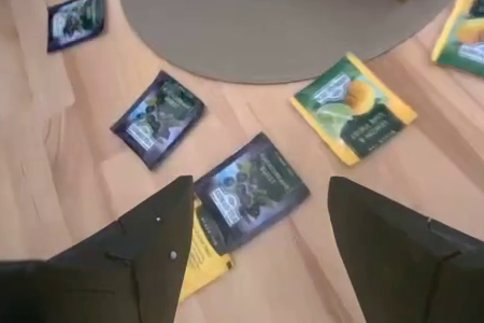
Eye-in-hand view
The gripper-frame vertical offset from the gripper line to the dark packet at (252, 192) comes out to 8.6 cm down.
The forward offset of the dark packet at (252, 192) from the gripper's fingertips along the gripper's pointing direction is 14.6 cm.
